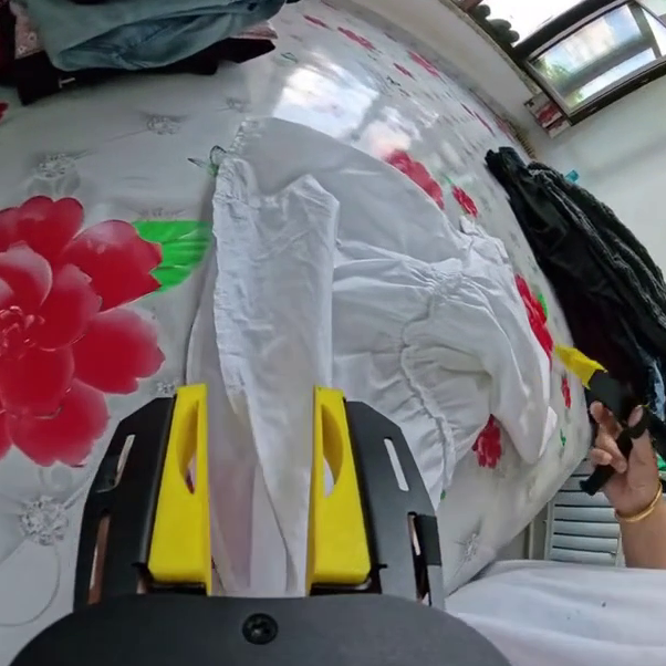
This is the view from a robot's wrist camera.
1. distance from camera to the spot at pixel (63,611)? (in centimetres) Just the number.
8.0
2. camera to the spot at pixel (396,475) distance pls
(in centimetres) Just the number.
8.4
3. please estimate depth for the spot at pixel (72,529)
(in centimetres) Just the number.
10.6
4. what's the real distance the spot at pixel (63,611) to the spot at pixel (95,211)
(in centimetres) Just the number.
26.6
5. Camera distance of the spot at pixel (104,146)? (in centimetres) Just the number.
19.4
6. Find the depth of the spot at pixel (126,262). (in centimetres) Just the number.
17.6
